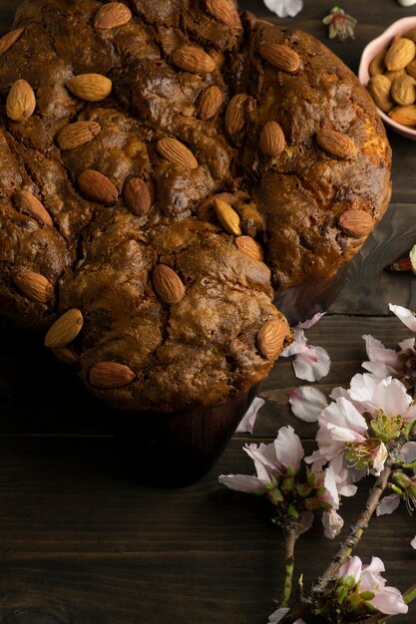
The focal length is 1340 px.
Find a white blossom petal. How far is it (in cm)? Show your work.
Location: (288, 448)
Opposite edges: (283, 427), (296, 470)
Size in pixels = √((296 − 283)² + (470 − 427)²) = 45 px
Physical size ≈ 2.3 cm
Depth = focal length × physical size / size in pixels = 1340 × 2.3 / 45 = 68.5 cm
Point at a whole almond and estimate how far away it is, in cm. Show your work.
Location: (90, 87)
Opposite edges: (66, 85), (111, 88)
Size in pixels = √((111 − 66)² + (88 − 85)²) = 45 px
Physical size ≈ 2.2 cm
Depth = focal length × physical size / size in pixels = 1340 × 2.2 / 45 = 65.5 cm
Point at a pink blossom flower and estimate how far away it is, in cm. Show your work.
Location: (268, 463)
Opposite edges: (230, 488), (299, 440)
Size in pixels = √((299 − 230)² + (488 − 440)²) = 84 px
Physical size ≈ 4.2 cm
Depth = focal length × physical size / size in pixels = 1340 × 4.2 / 84 = 67.0 cm
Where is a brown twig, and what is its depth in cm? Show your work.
Location: (349, 539)
Opposite edges: (289, 623), (405, 438)
Size in pixels = √((405 − 289)² + (623 − 438)²) = 218 px
Physical size ≈ 10.2 cm
Depth = focal length × physical size / size in pixels = 1340 × 10.2 / 218 = 62.7 cm
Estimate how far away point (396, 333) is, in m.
0.719
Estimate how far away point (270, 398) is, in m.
0.704
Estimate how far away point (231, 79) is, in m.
0.655
